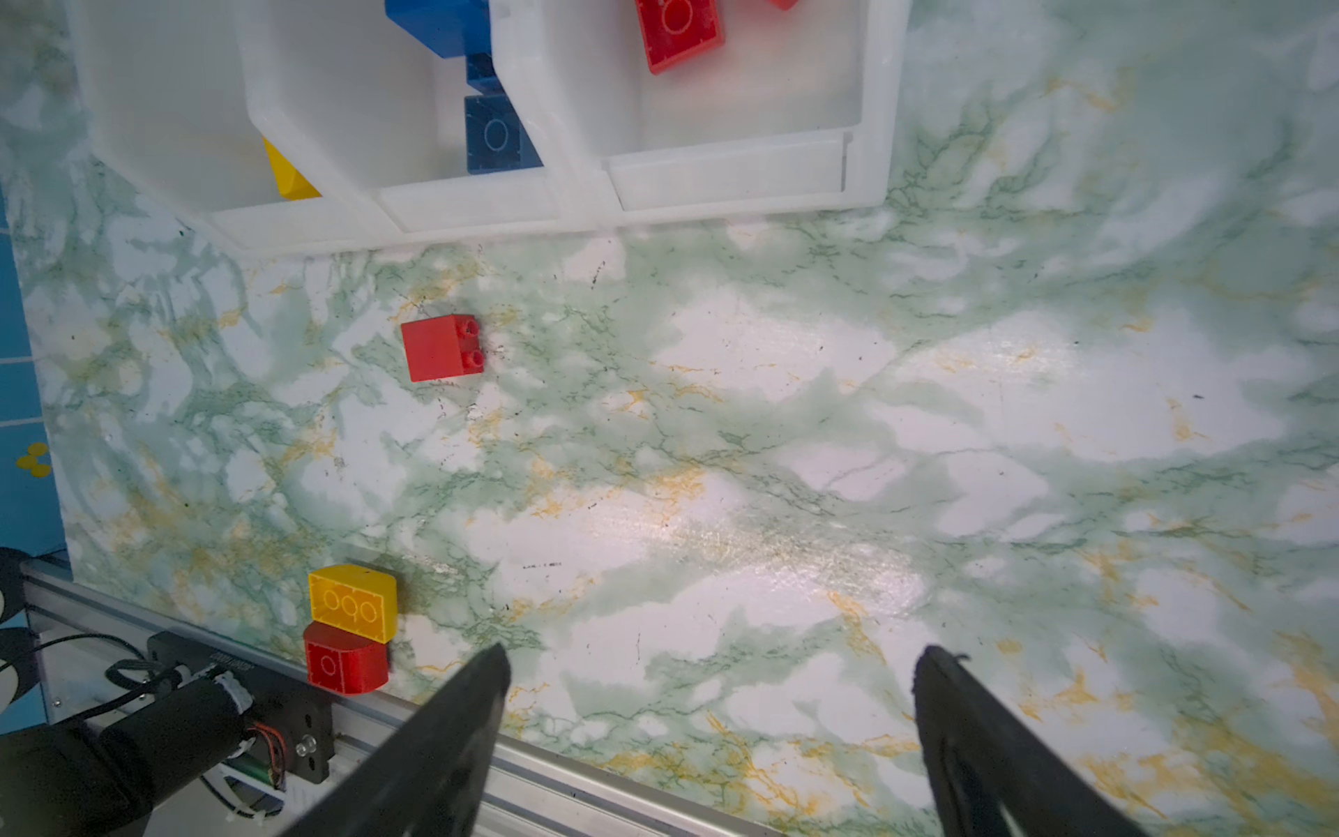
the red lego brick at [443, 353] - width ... 1.7 in
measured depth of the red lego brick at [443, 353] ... 10.3 in
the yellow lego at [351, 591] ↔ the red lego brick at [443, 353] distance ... 6.6 in
